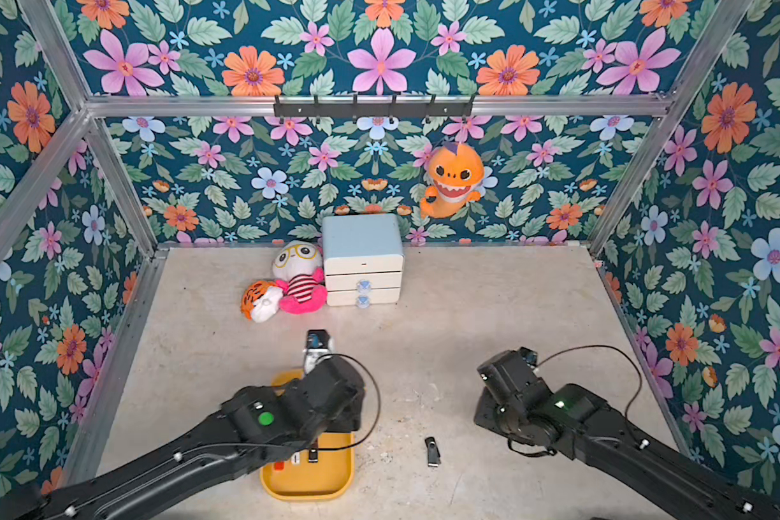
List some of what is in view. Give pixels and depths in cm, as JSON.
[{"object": "black silver swivel usb drive", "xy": [433, 453], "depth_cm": 88.0}, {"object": "pink owl plush toy", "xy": [301, 288], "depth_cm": 106.2}, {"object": "orange shark plush toy", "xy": [457, 176], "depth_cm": 98.8}, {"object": "orange tiger plush toy", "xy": [260, 299], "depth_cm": 103.6}]
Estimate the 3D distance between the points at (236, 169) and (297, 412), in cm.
71.5
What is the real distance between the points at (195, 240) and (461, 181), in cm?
71.3
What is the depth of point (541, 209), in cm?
118.3
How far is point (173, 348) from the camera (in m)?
1.03
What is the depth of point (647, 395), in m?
0.96
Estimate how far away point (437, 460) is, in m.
0.87
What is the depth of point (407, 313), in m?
1.10
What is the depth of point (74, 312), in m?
0.96
